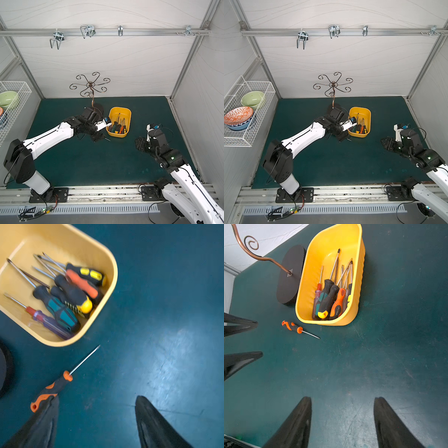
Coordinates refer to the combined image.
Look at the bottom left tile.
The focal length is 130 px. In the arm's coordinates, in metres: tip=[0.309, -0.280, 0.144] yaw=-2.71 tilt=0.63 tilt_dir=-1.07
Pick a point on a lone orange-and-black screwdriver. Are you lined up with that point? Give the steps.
Lone orange-and-black screwdriver: at (64, 379)
Going straight down, the gripper lands at: (101, 375)
Offset right in the image: about -0.064 m
Offset up in the image: about -0.002 m
Image right, in the arm's axes = (cos(yaw), sin(yaw)) = (cos(-2.71), sin(-2.71)) = (-0.908, -0.418)
Image up, in the arm's axes = (-sin(yaw), cos(yaw)) = (0.418, -0.908)
Move = offset right * image right + offset up * image up = -0.064 * (-0.908, -0.418) + (-0.002) * (0.418, -0.908) = (0.057, 0.029) m
Target = tip + move = (0.309, -0.280) + (0.057, 0.029) = (0.366, -0.251) m
Length of the move = sqrt(0.057^2 + 0.029^2) = 0.064 m
Lined up (within 0.02 m)? 0.064 >= 0.02, so no
